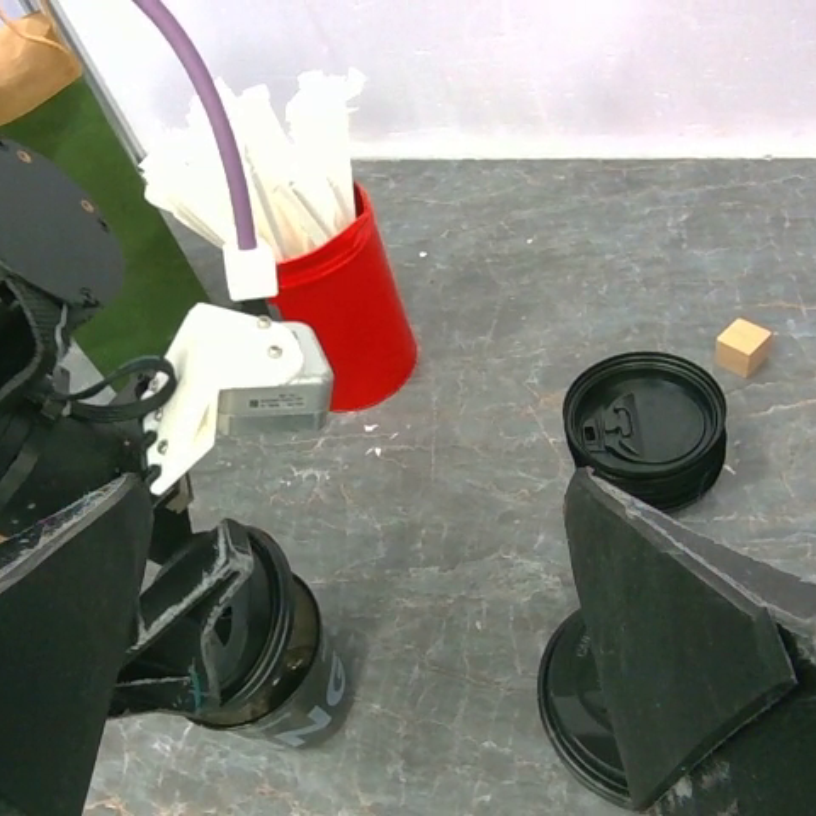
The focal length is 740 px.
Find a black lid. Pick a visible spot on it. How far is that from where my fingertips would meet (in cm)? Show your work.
Where the fingertips would meet: at (355, 493), depth ≈ 15.0 cm
Black lid: at (645, 407), depth ≈ 45.0 cm
Ahead = object depth - fingertip depth = 45.0 - 15.0 = 30.0 cm
Right of the fingertips ≈ 17.4 cm
Down from the fingertips ≈ -1.9 cm
Distance = sqrt(ahead^2 + right^2 + down^2) = sqrt(30.0^2 + 17.4^2 + (-1.9)^2) = 34.7 cm
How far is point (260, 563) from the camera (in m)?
0.354
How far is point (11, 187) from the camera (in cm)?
20.1
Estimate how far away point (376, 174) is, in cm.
80.1
